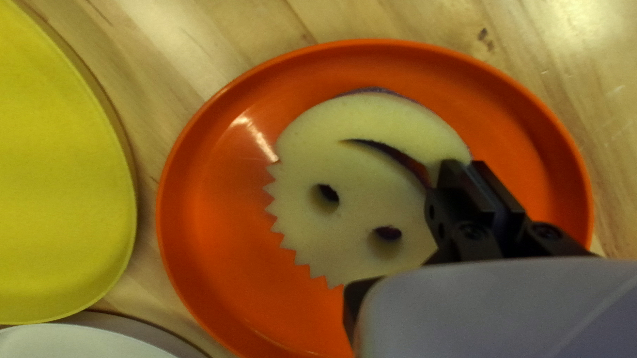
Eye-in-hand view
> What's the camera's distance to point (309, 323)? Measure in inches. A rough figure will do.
That's 11 in.
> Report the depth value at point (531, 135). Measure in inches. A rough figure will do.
Looks like 8 in.
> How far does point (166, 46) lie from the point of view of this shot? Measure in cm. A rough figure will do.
Estimated at 19 cm.
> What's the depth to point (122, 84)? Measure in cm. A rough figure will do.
It's about 20 cm away.
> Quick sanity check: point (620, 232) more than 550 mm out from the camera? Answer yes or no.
No.
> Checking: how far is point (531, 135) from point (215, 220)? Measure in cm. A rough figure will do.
About 19 cm apart.
